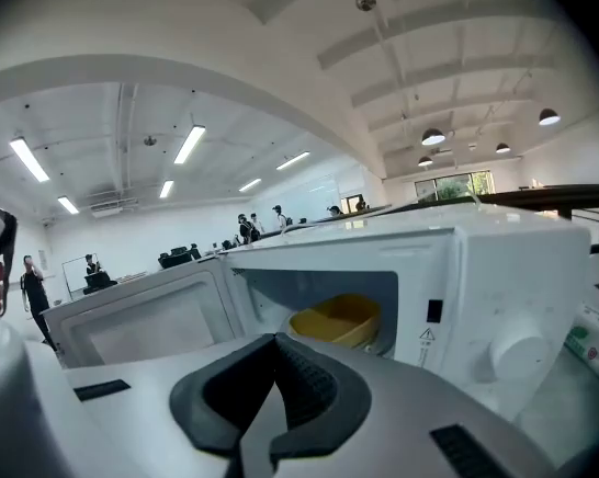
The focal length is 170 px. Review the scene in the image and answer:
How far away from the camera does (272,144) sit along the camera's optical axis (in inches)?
200.15

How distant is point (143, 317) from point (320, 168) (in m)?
6.23

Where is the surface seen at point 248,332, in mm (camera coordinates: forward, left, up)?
(331, 113, -214)

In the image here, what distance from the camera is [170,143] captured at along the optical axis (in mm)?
3002

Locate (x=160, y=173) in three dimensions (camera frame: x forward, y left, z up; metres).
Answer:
(3.985, 4.246, 2.152)

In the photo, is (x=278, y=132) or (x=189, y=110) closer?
(x=189, y=110)

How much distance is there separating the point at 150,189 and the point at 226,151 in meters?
2.94

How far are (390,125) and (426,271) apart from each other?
19.888 feet

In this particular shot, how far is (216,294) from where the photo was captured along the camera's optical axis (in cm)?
29.0

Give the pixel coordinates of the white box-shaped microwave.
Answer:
[499, 292]

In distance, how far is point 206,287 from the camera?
0.28m

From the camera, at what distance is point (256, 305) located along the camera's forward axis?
35.5 centimetres

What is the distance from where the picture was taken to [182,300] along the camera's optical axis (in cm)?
24.5

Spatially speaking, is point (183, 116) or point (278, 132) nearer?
point (183, 116)

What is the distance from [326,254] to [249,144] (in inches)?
219.09

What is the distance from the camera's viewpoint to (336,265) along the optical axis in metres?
0.17

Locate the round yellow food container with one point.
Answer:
[337, 319]

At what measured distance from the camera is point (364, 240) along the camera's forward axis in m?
0.15

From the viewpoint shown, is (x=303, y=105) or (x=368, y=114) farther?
(x=368, y=114)
